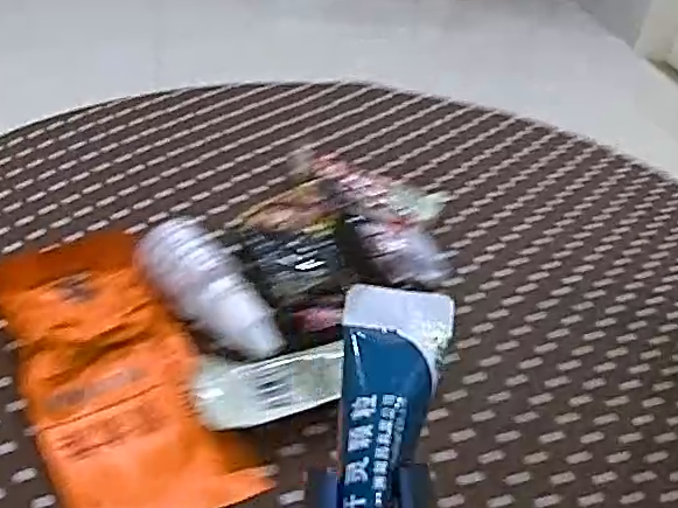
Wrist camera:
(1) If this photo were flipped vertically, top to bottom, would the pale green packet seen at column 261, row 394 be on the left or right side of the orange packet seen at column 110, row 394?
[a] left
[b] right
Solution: b
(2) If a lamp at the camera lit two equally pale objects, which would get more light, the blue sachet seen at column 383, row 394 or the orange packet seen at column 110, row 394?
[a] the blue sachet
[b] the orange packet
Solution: a
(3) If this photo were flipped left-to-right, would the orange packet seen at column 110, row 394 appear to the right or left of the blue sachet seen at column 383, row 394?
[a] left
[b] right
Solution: b
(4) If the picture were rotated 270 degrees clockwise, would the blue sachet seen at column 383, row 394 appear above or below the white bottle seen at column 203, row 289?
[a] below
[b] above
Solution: b
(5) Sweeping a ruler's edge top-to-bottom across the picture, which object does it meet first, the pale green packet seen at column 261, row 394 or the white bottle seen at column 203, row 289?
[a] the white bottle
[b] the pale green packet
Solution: a
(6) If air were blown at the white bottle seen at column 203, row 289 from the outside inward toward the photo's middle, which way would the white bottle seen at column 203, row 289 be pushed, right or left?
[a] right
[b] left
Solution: a
